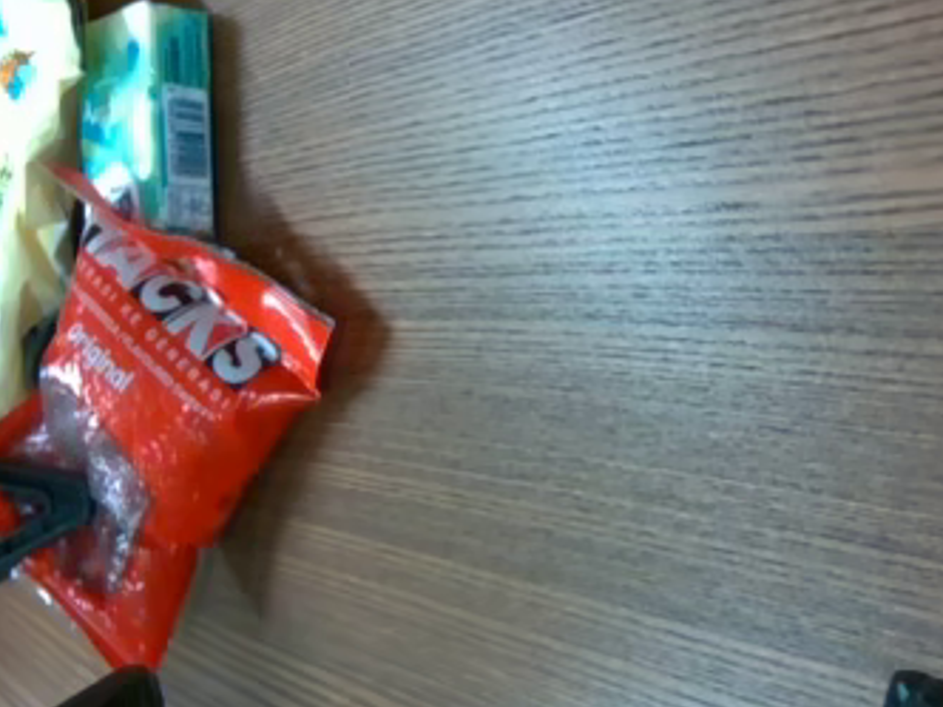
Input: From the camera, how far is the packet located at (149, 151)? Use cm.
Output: 29.6 cm
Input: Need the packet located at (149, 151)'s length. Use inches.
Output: 2.8 in
